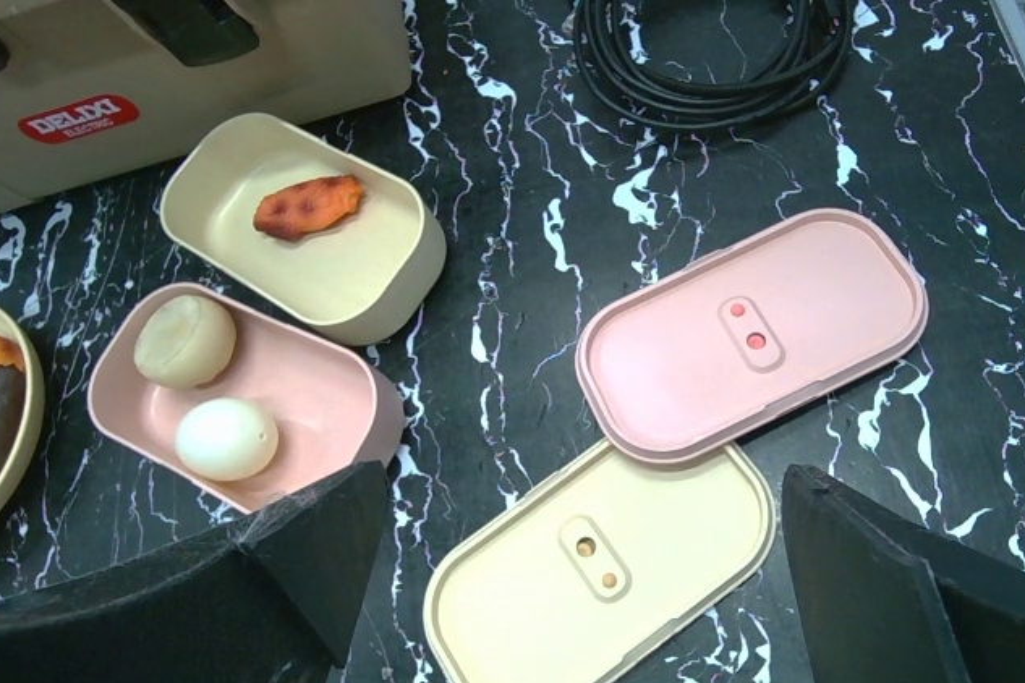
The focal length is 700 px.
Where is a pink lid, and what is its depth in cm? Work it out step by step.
Position in the image: (792, 311)
Edge pixels: (594, 409), (902, 257)
Apparent span = √((902 - 594)² + (409 - 257)²) = 343 px
True span ≈ 18.5 cm
Distance from the camera = focal length × true span / apparent span = 700 × 18.5 / 343 = 37.8 cm
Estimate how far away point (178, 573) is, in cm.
8.4
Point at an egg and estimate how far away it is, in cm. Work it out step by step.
Position in the image: (225, 432)
Edge pixels: (226, 398), (226, 481)
Apparent span = 481 - 398 = 83 px
True span ≈ 4.6 cm
Distance from the camera = focal length × true span / apparent span = 700 × 4.6 / 83 = 38.8 cm
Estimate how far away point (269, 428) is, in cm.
39.6
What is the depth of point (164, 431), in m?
0.436
